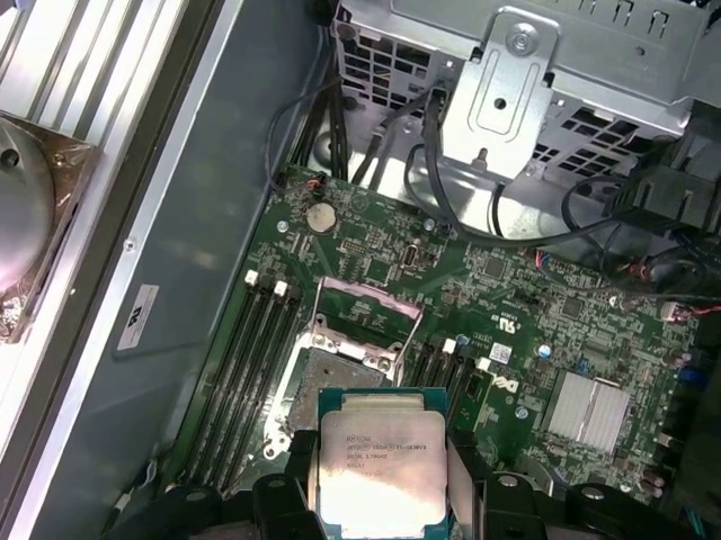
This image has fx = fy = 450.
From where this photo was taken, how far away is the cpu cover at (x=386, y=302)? About 302 millimetres from the camera.
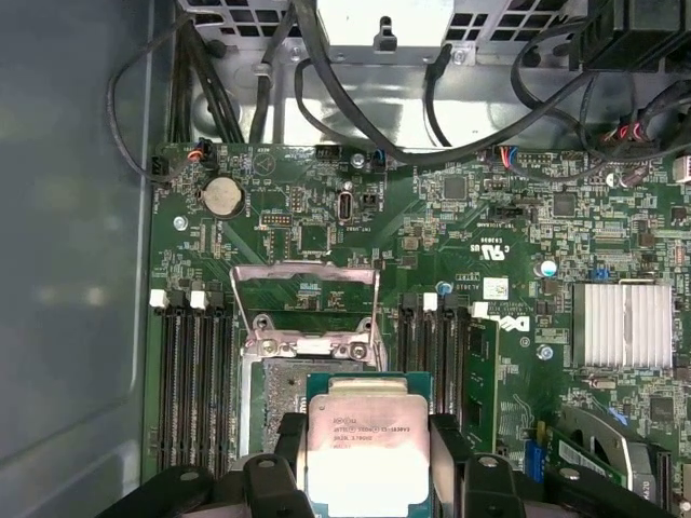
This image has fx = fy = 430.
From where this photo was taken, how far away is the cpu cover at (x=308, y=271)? About 219 millimetres from the camera.
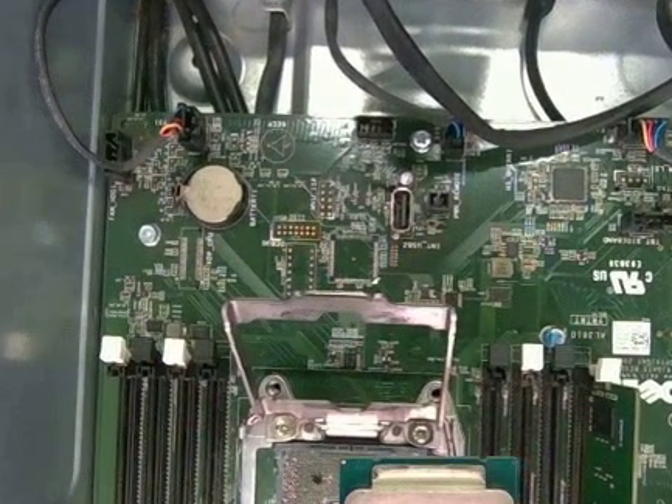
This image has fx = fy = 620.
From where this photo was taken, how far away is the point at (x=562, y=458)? About 195 millimetres from the camera.
